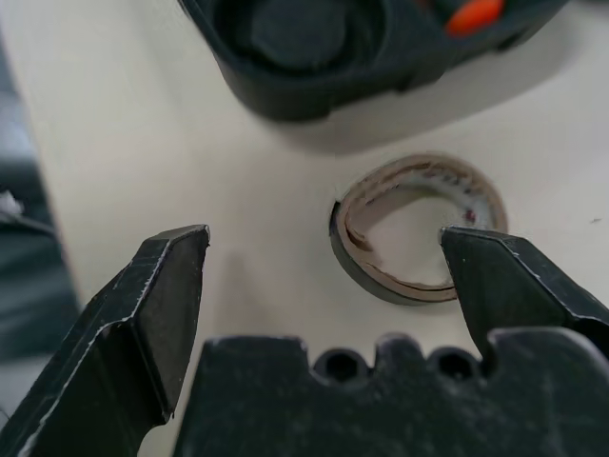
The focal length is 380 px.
Which has the larger distance to the camera, point (504, 96) or point (247, 61)? -> Point (504, 96).
Could you figure out which of point (482, 99) and point (460, 252) is farther away? -> Point (482, 99).
Range to point (259, 252)? Report lengths in mm. -> Roughly 125 mm.
